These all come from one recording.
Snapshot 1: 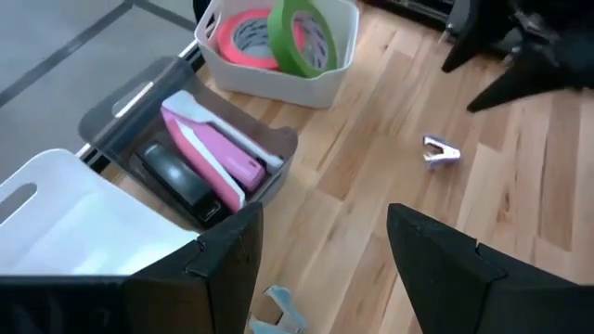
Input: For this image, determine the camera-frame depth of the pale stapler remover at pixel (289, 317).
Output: 0.292 m
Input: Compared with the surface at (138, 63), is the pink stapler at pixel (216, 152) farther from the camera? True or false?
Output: false
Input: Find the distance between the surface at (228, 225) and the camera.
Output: 0.085 m
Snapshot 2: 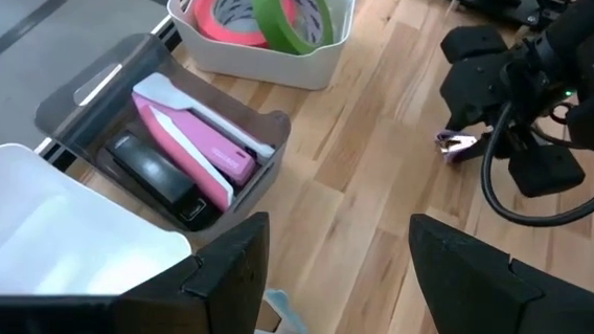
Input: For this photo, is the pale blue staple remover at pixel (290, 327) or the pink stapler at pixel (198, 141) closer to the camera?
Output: the pale blue staple remover
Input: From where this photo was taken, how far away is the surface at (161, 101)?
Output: 0.365 m
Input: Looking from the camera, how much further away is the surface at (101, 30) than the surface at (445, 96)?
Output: 1.309 m
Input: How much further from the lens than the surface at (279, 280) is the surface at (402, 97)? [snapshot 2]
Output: 0.111 m
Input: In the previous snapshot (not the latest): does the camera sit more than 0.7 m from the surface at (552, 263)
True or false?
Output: false
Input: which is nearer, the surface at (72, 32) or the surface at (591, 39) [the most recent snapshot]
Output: the surface at (591, 39)
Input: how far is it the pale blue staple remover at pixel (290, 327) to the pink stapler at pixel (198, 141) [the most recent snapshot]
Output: 0.200 m
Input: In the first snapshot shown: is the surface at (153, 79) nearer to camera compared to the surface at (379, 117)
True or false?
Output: true
